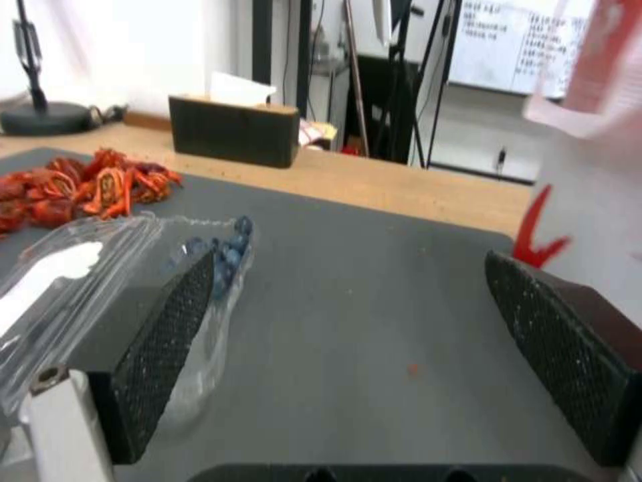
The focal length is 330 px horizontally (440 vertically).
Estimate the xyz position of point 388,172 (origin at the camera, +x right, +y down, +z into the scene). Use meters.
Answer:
(0.134, -0.111, 0.664)

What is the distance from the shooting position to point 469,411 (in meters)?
0.239

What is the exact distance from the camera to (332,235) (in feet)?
1.388

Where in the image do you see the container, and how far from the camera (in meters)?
(128, 268), 0.272 meters

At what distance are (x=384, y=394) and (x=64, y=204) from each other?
0.378 m

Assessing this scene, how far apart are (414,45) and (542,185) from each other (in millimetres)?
1999

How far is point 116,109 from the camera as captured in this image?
2.364 ft

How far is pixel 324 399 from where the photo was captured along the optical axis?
234 millimetres

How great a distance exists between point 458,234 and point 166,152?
1.739ft

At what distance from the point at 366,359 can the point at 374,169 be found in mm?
459

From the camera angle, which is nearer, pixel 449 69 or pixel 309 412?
pixel 309 412

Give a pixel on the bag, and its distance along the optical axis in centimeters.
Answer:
(591, 173), 24.5 centimeters

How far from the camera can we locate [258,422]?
0.214m

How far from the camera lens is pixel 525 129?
2.582 metres

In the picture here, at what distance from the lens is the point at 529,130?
8.476ft

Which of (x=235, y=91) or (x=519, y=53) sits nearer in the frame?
(x=235, y=91)

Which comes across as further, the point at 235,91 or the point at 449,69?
the point at 449,69

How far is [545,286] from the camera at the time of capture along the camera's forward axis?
0.295 feet

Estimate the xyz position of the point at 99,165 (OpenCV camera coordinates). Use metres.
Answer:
(-0.310, -0.083, 0.445)
